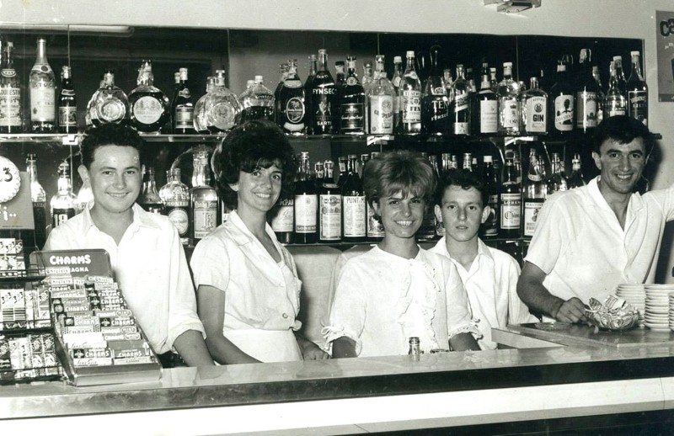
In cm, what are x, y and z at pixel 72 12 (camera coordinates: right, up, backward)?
(-108, 84, -317)

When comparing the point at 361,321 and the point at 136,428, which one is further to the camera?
the point at 361,321

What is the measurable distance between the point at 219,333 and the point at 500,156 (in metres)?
1.85

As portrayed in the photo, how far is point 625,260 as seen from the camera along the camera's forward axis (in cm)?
299

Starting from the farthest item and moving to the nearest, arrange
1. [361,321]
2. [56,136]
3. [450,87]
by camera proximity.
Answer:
[450,87] → [56,136] → [361,321]

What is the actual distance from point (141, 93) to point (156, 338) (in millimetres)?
1164

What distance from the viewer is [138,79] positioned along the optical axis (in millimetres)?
3211

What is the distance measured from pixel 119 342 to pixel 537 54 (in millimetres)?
2906

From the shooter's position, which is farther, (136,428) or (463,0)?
(463,0)

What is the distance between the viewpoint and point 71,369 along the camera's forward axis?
142 centimetres

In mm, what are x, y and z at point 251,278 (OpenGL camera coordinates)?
(-262, -185, -2383)

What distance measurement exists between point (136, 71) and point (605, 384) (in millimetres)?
2338

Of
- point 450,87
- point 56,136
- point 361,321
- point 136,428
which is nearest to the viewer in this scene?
point 136,428

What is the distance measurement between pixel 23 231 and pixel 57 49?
1629 mm

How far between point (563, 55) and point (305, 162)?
1.44m

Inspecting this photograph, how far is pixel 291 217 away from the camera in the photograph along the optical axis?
127 inches

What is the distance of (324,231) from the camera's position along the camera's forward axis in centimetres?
325

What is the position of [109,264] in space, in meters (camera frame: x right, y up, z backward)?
(-0.49, -0.10, -1.66)

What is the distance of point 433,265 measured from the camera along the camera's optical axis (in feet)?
7.88

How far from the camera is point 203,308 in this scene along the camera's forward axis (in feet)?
7.50

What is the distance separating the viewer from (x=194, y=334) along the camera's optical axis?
2141mm

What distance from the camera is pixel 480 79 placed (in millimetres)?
3707
